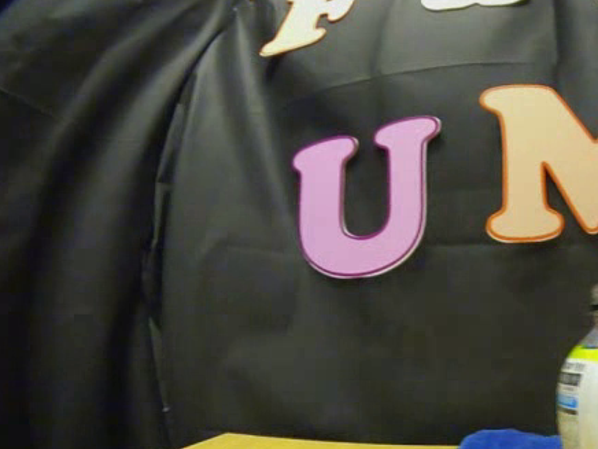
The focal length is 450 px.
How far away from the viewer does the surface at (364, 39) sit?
~99.4 cm
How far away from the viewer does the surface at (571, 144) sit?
~64.6 cm
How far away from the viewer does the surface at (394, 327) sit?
~75.4 cm
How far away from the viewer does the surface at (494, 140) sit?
~72.3 cm
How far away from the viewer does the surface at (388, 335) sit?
~75.6 cm
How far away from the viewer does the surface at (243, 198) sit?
~98.4 cm
